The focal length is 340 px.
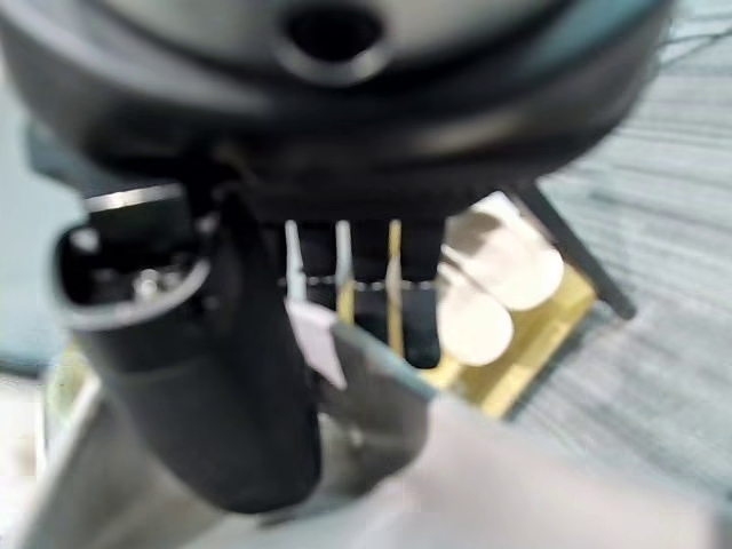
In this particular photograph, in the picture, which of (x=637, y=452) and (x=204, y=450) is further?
(x=637, y=452)

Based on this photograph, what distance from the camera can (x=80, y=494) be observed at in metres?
0.077

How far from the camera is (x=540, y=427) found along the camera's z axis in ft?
2.126

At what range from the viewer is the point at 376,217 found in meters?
0.075

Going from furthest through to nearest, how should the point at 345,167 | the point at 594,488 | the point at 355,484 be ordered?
1. the point at 355,484
2. the point at 594,488
3. the point at 345,167

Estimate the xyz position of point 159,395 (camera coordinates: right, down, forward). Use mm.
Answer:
(-35, 19, 59)

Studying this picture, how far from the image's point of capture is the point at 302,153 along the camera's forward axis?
49mm

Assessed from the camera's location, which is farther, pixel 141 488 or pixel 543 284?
pixel 543 284

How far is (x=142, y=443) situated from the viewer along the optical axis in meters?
0.067

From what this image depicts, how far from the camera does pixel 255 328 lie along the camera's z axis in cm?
6.4

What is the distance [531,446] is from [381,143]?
0.289ft

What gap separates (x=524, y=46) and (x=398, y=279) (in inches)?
3.44

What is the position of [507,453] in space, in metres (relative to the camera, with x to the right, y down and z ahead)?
(0.039, 0.046, 0.094)

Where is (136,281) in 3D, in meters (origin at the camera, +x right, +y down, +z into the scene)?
(-0.038, -0.001, 0.057)

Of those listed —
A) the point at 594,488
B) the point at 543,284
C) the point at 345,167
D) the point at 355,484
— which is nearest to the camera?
the point at 345,167

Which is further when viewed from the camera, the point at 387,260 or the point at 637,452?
the point at 637,452

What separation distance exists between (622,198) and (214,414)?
0.809 meters

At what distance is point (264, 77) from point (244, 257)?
0.030 m

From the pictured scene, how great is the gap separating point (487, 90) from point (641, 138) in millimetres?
844

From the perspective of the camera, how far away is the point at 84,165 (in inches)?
2.02

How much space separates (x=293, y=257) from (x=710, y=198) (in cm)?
73.5

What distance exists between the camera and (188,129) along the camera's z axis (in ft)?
0.150

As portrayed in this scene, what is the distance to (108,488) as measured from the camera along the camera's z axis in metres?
0.082
